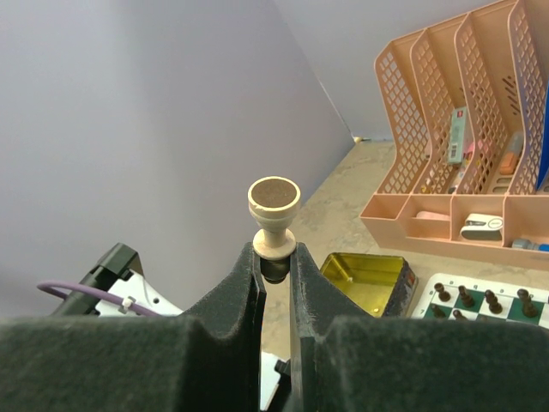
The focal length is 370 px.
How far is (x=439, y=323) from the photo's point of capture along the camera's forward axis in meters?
0.034

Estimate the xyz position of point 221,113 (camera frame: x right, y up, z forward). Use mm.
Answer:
(-127, 222, 906)

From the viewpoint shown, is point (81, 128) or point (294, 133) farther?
point (294, 133)

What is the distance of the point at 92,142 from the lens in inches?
29.91

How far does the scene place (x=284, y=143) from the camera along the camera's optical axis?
1013 millimetres

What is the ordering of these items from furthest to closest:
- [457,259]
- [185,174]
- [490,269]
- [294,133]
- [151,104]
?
1. [294,133]
2. [185,174]
3. [151,104]
4. [457,259]
5. [490,269]

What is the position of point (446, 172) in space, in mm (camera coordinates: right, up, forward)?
(342, 67, 735)

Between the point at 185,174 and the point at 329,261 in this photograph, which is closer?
the point at 329,261

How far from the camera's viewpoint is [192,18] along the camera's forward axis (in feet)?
2.766

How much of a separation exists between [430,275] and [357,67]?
1.826ft

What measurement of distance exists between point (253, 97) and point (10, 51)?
0.502 meters

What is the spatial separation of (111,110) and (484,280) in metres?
0.756

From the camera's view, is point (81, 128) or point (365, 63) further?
point (365, 63)

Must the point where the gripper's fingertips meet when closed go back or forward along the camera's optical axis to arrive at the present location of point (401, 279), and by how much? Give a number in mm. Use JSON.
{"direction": "forward", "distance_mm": 439}

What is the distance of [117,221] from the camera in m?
0.802

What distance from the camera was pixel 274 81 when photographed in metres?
0.977

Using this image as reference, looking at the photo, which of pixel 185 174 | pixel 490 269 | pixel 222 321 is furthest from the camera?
pixel 185 174

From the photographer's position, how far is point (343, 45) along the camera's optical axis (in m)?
0.903

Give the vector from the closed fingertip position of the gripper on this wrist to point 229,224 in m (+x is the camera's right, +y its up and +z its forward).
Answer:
(-0.115, -0.029, 0.800)

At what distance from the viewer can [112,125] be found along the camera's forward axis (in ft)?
2.549

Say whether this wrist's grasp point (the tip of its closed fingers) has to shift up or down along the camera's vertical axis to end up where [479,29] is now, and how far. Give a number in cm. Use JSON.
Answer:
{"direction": "up", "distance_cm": 31.6}

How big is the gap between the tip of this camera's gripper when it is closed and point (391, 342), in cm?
11.7

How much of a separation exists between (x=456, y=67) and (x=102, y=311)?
71.5 cm

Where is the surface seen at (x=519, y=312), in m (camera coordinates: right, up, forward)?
(0.331, -0.145, 0.491)

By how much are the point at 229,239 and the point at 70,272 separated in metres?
0.361

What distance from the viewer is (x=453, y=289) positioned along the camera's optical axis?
57.4 centimetres

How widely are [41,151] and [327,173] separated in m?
0.722
